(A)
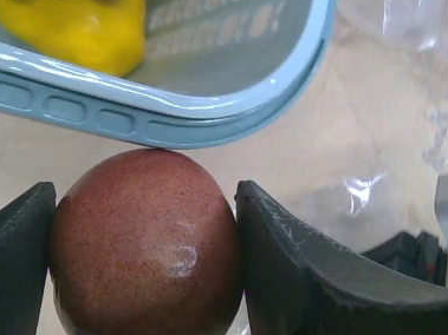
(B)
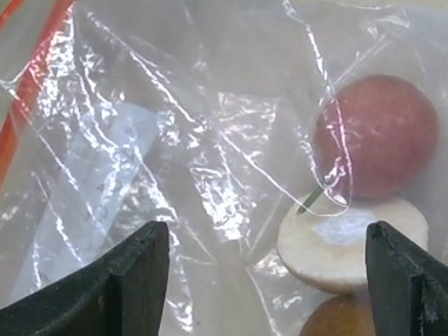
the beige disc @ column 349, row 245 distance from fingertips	11 centimeters.
